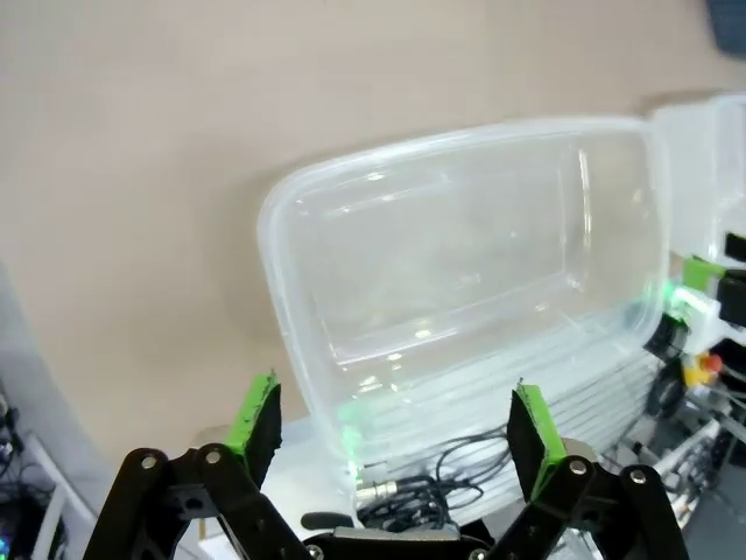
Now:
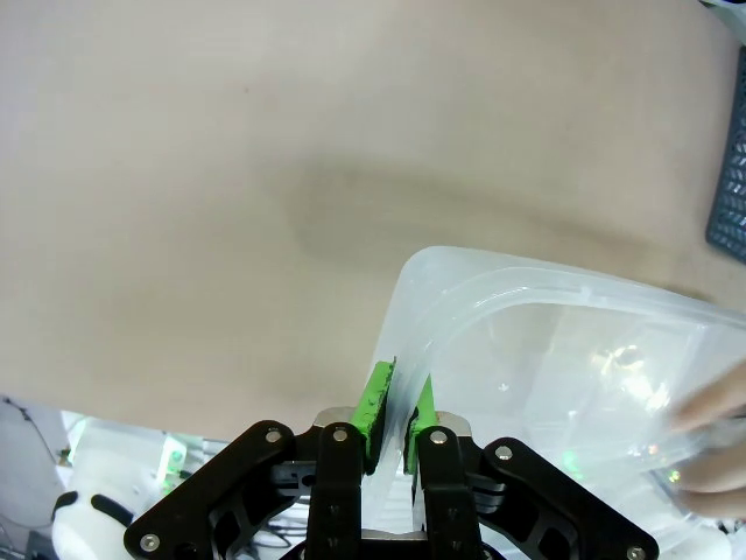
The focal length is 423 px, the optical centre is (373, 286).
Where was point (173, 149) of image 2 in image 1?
[294, 77]
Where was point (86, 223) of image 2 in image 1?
[216, 190]
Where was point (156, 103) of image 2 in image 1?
[260, 39]
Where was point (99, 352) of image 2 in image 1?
[269, 337]
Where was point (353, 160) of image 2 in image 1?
[462, 40]
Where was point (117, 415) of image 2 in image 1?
[305, 406]
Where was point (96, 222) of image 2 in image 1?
[228, 184]
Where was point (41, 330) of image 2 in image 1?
[187, 347]
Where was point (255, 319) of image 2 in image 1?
[428, 221]
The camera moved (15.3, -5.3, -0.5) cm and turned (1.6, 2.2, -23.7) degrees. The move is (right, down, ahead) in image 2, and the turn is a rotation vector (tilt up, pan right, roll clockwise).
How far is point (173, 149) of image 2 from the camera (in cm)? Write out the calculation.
Same point in image 1: (294, 77)
Lens distortion: too large to triangulate
Depth ≈ 29.5 cm
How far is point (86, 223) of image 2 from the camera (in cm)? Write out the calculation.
Same point in image 1: (216, 190)
Lens distortion: too large to triangulate
Depth ≈ 30.2 cm
